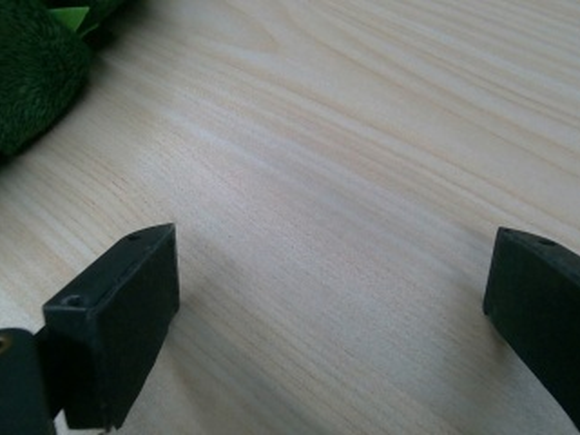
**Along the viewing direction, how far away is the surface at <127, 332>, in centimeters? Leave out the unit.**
6.5

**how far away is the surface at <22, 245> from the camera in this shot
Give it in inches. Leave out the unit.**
4.4

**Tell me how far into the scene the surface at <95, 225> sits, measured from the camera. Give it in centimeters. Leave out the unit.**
11.5

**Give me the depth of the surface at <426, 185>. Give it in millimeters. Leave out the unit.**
122

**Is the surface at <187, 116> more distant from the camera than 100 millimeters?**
yes

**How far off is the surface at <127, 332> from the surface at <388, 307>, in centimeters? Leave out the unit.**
6.6

